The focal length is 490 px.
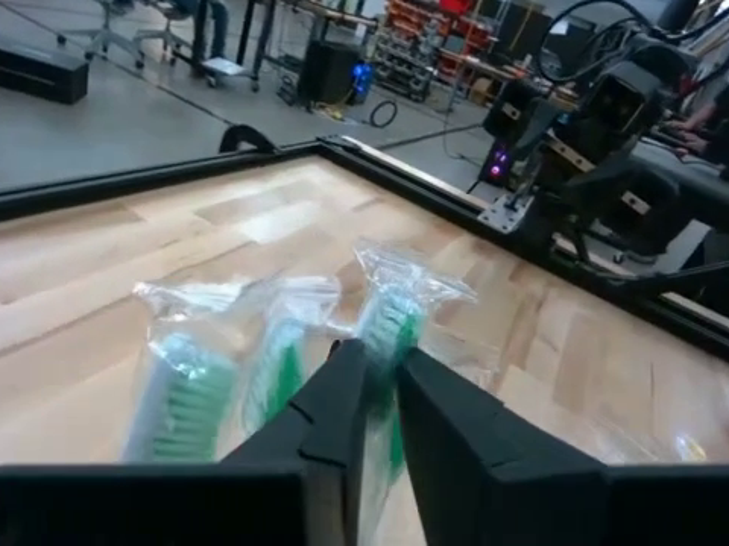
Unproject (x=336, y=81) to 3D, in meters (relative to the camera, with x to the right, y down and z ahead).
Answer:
(-0.250, -1.661, 4.253)

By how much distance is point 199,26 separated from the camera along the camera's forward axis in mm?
3802

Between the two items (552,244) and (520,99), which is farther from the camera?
(552,244)

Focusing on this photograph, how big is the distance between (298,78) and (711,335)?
4.070 m

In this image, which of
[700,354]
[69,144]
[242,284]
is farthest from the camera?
[69,144]

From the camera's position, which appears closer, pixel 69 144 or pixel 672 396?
pixel 672 396

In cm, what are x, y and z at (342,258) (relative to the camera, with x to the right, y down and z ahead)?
(-2.5, -1.5, 53.0)

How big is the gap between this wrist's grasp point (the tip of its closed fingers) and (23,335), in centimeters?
29.0

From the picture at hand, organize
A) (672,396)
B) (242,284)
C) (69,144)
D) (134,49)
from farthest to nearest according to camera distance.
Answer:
(134,49), (69,144), (672,396), (242,284)

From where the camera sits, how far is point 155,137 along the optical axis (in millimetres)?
2725

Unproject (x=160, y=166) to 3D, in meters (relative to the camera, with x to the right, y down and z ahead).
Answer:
(-0.227, -0.119, 0.534)

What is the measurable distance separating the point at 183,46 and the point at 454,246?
4139 millimetres

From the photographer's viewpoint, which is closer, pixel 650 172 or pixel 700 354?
pixel 650 172

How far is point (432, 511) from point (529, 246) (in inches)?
26.38

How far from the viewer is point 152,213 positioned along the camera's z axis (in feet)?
1.561

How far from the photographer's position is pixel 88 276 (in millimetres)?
366

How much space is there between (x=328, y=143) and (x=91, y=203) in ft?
1.424

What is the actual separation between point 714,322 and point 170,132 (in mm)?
2863

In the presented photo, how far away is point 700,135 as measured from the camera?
112.0cm

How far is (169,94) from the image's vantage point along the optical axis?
3.448 m

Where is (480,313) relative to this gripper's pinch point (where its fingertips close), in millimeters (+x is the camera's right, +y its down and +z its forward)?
(119, 23, 422)

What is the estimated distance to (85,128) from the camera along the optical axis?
254.3cm

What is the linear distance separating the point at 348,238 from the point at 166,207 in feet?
0.666

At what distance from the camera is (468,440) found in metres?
0.065

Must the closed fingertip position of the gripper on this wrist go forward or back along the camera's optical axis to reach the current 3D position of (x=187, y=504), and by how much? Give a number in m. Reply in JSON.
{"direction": "back", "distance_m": 0.075}

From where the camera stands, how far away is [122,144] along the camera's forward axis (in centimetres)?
251.1

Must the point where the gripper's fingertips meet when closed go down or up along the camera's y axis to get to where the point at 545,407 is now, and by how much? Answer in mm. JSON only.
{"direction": "down", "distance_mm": 95}
